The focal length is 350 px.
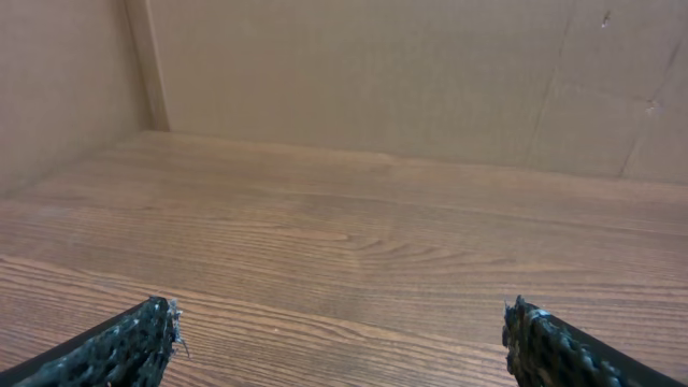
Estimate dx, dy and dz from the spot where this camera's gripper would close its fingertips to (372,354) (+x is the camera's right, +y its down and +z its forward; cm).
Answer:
(2.3, 9.4, 18.3)

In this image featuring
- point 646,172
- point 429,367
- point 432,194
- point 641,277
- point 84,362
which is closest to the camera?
point 84,362

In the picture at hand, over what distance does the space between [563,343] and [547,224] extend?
42.3cm

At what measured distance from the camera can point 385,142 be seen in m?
0.62

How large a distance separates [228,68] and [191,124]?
146 millimetres

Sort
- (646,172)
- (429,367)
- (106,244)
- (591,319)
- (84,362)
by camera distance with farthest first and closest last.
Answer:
(646,172), (106,244), (591,319), (429,367), (84,362)

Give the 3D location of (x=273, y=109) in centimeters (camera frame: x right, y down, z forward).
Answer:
(-13.0, -15.5, 63.8)

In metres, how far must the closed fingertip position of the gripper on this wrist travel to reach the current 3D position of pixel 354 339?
0.21

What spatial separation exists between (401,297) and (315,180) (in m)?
0.26

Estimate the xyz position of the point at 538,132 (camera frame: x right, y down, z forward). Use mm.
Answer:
(311, -99, 559)

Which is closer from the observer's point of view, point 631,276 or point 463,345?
point 463,345

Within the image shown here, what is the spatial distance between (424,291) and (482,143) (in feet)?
1.13

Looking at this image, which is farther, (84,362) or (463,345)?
(463,345)

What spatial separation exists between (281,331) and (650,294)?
356 millimetres

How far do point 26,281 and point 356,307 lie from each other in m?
0.33

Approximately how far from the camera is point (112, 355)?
0.07 metres

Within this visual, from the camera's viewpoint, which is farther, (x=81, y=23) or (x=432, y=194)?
(x=81, y=23)

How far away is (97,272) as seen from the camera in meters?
0.35

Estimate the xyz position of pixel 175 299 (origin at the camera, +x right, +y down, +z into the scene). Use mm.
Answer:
(-157, 98, 323)

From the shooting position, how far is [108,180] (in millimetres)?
527

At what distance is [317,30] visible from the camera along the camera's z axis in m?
0.56

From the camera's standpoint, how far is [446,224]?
437mm

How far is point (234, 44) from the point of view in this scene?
0.60 m

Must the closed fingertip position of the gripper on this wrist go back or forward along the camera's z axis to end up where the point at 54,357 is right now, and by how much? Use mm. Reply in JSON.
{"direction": "back", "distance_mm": 33}

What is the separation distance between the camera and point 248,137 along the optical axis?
26.62 inches

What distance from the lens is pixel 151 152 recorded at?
2.030 ft

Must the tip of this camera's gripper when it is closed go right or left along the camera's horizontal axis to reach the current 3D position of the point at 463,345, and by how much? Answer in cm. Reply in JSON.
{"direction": "right", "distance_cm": 9.8}
